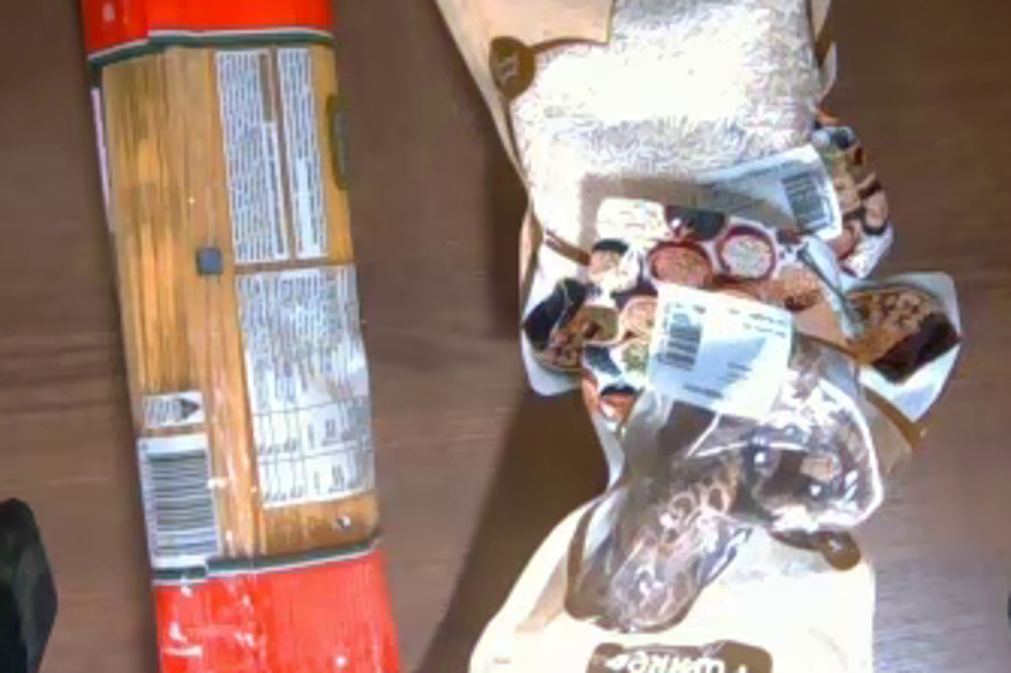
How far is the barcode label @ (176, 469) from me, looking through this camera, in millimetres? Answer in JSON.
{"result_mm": 330}
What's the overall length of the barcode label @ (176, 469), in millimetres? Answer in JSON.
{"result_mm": 43}
